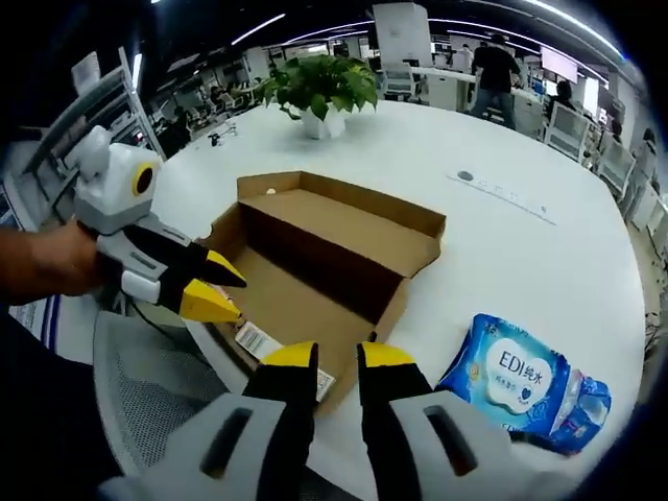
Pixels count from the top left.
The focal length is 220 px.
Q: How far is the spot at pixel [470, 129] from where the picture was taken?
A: 608mm
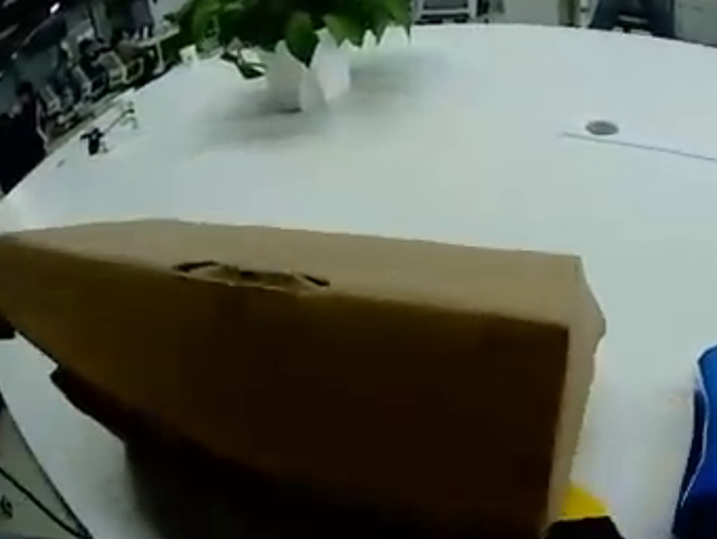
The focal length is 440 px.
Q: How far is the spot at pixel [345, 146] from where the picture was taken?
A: 554mm
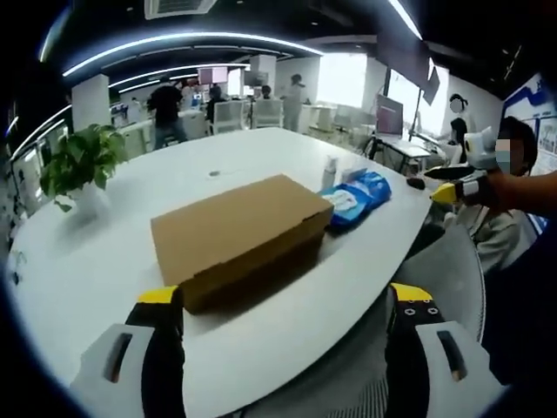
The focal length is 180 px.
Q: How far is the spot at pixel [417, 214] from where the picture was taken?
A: 480mm
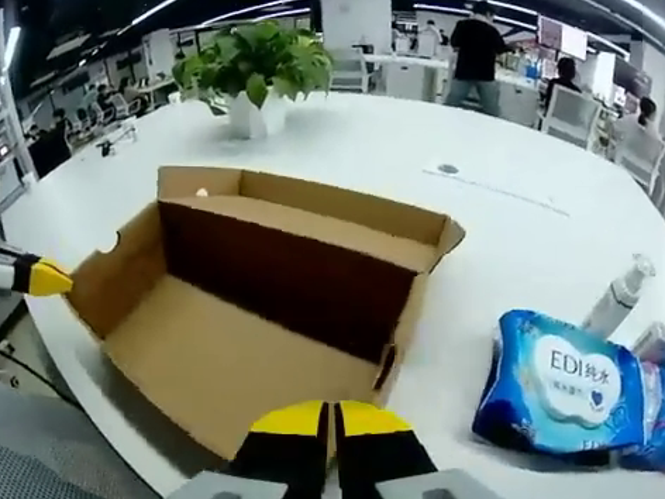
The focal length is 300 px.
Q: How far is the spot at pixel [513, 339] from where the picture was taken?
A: 202mm
